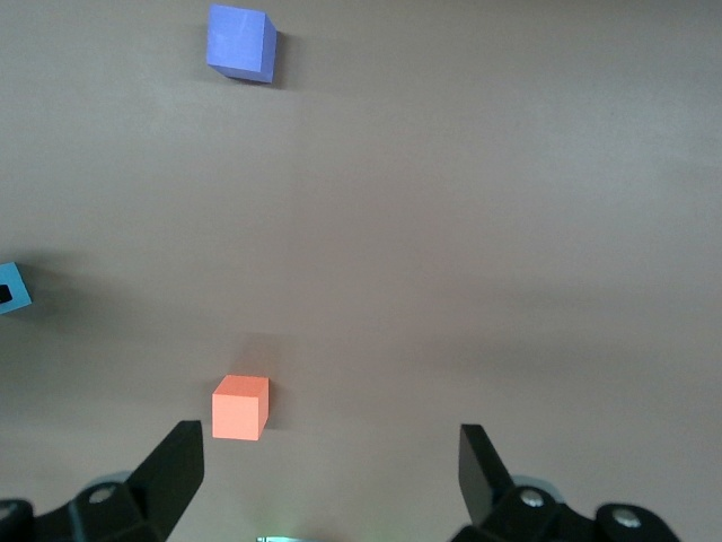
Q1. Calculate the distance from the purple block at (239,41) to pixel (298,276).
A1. Roughly 0.283 metres.

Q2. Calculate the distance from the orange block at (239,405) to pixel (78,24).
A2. Roughly 0.504 metres.

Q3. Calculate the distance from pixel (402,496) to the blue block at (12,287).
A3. Roughly 0.620 metres.

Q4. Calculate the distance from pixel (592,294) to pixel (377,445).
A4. Roughly 0.370 metres.

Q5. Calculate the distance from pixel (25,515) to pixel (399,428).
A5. Roughly 0.561 metres.

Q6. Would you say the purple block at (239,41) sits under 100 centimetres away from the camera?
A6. Yes.

